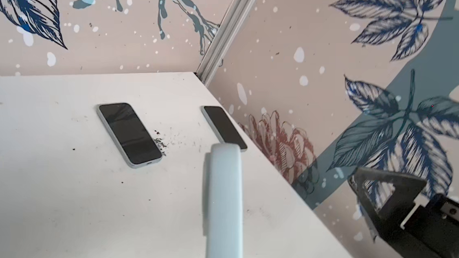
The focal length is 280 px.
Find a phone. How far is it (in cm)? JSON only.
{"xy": [130, 134], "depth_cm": 53.4}
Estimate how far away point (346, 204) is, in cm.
69.1
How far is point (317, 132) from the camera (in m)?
0.70
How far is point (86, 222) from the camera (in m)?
0.39
